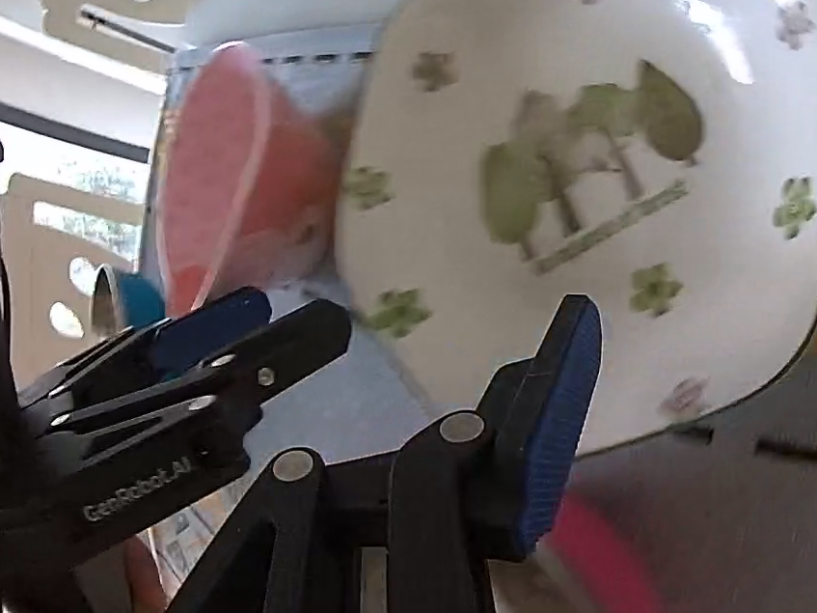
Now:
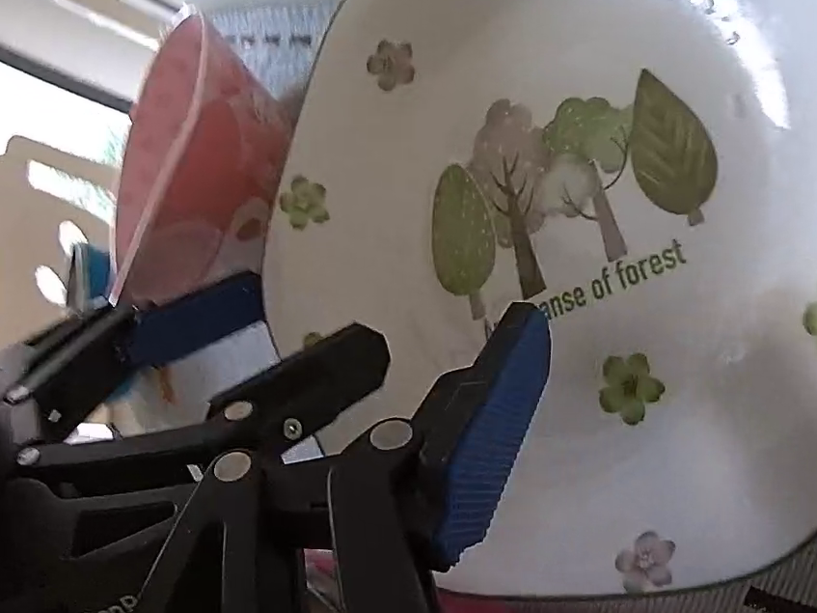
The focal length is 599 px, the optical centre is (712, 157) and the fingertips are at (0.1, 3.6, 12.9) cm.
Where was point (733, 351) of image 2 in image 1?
[725, 248]
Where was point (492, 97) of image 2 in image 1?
[523, 90]
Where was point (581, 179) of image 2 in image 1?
[603, 143]
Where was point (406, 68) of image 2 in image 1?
[446, 72]
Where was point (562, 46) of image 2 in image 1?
[577, 46]
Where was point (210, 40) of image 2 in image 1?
[255, 67]
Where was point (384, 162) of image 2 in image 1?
[438, 154]
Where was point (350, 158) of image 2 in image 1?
[406, 147]
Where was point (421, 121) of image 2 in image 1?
[463, 113]
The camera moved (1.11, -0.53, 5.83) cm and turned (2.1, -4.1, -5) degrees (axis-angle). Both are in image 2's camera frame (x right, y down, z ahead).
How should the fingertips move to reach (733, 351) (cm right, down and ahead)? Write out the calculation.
Match in image 1: (725, 248)
Lens distortion: too large to triangulate
Estimated depth ≈ 11.7 cm
Right of the camera = (x − centre x) × depth ÷ focal length = (733 − 712) × 11.7 ÷ 599 = 0.4 cm
Down from the camera = (y − centre y) × depth ÷ focal length = (351 − 157) × 11.7 ÷ 599 = 3.8 cm
From the fingertips = (right, down, depth) − fingertips = (0.4, 3.8, 11.7) − (0.1, 3.6, 12.9) = (0.3, 0.2, -1.2) cm
Is that point where the fingertips would close? yes
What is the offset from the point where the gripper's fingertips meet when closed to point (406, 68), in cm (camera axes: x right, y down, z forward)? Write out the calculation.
Match in image 1: (446, 72)
Lens distortion: too large to triangulate
Estimated depth ≈ 16.5 cm
Right of the camera ≈ -9.4 cm
Down from the camera ≈ -2.7 cm
From the fingertips = (right, down, depth) − fingertips = (-9.4, -2.7, 16.5) − (0.1, 3.6, 12.9) = (-9.5, -6.3, 3.6) cm
Is that point where the fingertips would close? no
